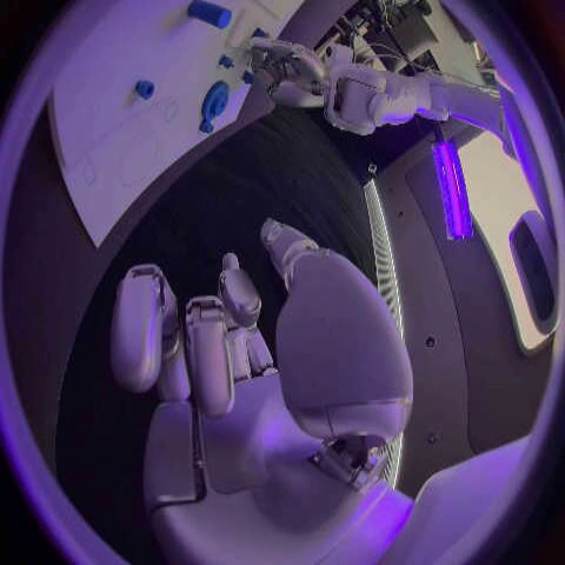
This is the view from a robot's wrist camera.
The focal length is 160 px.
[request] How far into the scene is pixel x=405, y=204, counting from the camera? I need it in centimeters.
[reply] 162.1 centimeters
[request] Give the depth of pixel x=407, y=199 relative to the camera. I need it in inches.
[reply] 62.8 inches
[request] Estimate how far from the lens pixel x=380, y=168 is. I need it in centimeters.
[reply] 231.7 centimeters
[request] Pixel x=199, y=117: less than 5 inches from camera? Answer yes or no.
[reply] no
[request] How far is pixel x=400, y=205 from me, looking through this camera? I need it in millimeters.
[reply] 1696 millimeters
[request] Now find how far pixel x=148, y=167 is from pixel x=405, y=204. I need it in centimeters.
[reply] 248.1 centimeters
